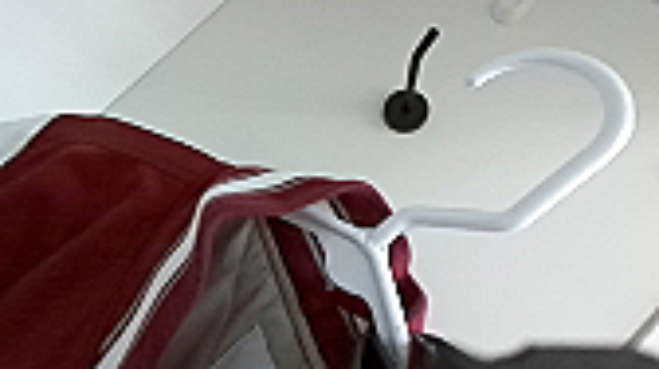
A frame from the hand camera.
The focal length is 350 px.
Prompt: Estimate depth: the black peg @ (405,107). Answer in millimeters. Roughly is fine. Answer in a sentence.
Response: That's 340 millimetres.

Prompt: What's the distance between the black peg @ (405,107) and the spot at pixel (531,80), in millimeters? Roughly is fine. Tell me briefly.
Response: Somewhere around 126 millimetres.

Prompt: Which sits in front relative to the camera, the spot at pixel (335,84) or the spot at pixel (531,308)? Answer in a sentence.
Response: The closer one is the spot at pixel (531,308).

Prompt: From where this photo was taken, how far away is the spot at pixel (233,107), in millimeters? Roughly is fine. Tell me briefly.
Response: Roughly 374 millimetres from the viewpoint.

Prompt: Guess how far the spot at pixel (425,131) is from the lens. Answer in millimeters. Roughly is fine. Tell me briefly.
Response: Roughly 344 millimetres.

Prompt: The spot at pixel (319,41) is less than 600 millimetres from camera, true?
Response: yes

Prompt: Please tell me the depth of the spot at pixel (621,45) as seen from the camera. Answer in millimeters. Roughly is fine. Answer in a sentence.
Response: Its depth is about 337 millimetres.

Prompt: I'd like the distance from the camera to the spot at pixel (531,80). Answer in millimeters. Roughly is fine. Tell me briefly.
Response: About 342 millimetres from the camera.

